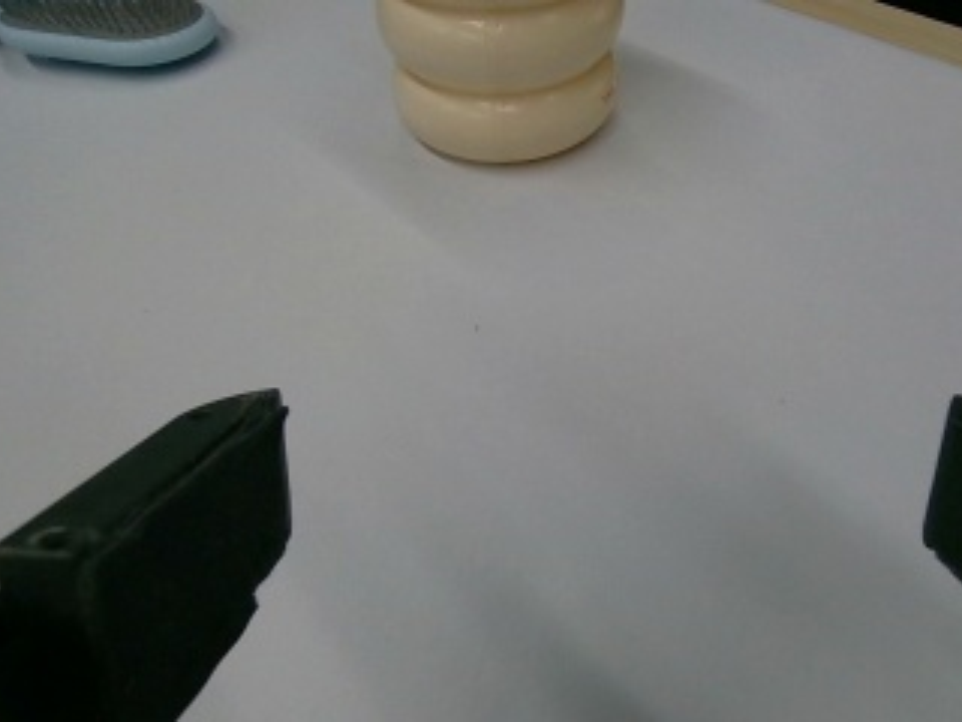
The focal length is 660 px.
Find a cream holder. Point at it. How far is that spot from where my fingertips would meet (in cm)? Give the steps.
Where the fingertips would meet: pixel (592, 399), depth ~ 11.2 cm
Cream holder: pixel (506, 64), depth ~ 24.5 cm
Ahead = object depth - fingertip depth = 24.5 - 11.2 = 13.3 cm
Right of the fingertips ~ -2.2 cm
Down from the fingertips ~ -11.8 cm
Straight-line distance = sqrt(ahead**2 + right**2 + down**2) = sqrt(13.3**2 + (-2.2)**2 + (-11.8)**2) = 17.9 cm
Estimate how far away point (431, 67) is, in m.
0.252
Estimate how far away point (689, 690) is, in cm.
15.4
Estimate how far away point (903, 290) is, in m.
0.233
